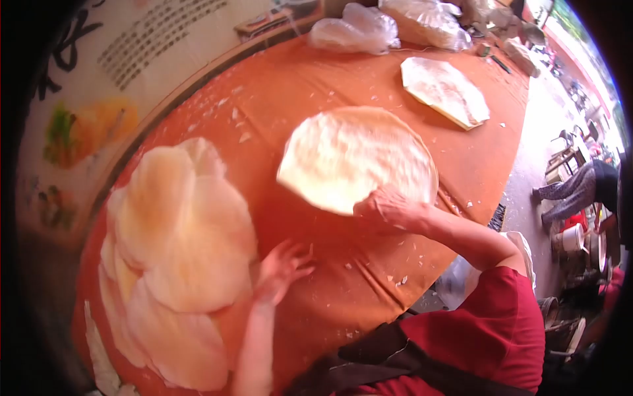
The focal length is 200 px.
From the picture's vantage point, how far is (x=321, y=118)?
50.9cm

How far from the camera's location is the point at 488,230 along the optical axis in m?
0.237

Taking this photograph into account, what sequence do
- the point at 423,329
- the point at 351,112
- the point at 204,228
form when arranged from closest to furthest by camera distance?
1. the point at 423,329
2. the point at 204,228
3. the point at 351,112

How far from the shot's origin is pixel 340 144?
1.581 ft

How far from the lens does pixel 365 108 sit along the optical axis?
501 mm

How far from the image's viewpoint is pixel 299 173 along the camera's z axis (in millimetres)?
424

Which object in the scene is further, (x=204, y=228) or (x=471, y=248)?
(x=204, y=228)

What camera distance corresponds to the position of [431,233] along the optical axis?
0.258 metres

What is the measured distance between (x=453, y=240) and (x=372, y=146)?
30.9 centimetres

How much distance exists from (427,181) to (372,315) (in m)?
0.336

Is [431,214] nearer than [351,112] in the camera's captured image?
Yes

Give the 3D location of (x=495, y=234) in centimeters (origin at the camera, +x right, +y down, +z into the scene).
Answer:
(26.7, 5.7, 22.9)

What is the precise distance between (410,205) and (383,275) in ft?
0.658

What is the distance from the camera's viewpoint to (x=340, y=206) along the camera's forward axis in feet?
1.272

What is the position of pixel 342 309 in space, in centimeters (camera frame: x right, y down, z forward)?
(3.8, 23.6, 38.4)

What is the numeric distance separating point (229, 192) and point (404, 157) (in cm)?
44.0

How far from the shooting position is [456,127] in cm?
50.2

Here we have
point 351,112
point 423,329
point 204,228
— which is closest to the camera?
point 423,329

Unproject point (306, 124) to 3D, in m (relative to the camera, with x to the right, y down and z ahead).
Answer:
(-0.045, -0.186, 0.489)

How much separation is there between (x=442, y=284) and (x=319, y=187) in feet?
2.780

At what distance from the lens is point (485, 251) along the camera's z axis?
0.228 m

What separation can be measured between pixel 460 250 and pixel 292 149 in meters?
0.395
